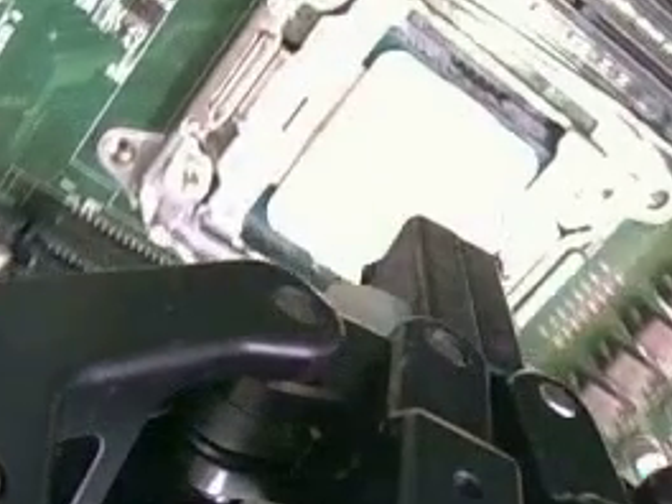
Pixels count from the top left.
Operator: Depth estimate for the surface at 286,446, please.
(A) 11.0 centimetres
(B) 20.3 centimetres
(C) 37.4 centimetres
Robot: A
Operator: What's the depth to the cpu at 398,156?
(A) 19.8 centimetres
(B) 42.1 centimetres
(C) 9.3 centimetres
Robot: A
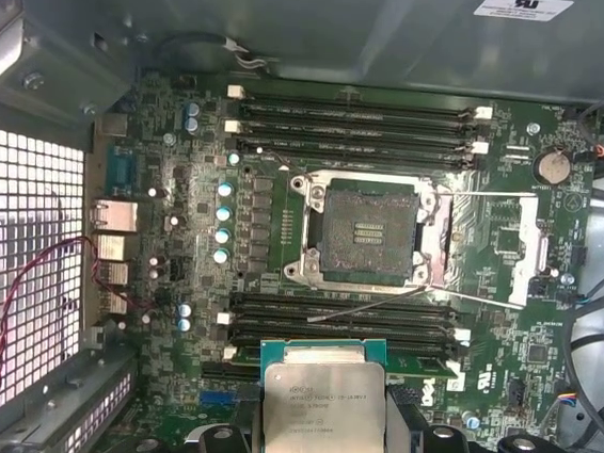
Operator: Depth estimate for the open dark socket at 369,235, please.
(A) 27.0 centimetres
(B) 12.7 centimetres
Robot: A
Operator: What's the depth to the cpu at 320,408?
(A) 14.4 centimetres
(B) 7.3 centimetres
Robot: A
